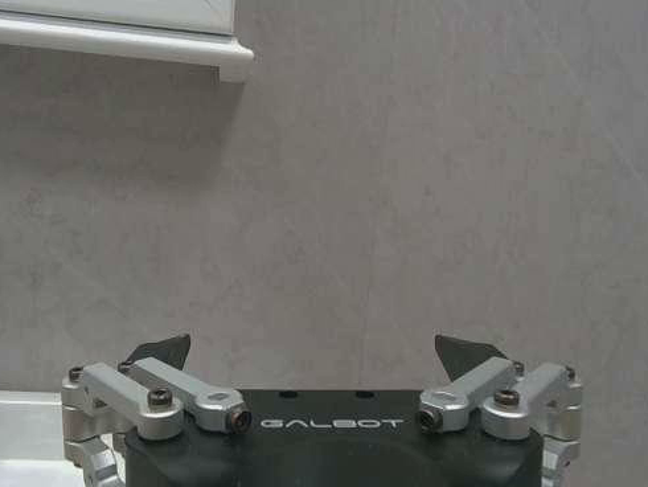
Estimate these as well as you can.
The estimated depth of the surface at (x=40, y=195) from the camera is 535 mm.
The camera sees the surface at (x=29, y=195) at a depth of 533 mm.
Depth-wise, the surface at (x=328, y=261) exceeds the surface at (x=70, y=0) by 204 mm.
The surface at (x=29, y=195) and the surface at (x=363, y=25) sit about 409 mm from each other.
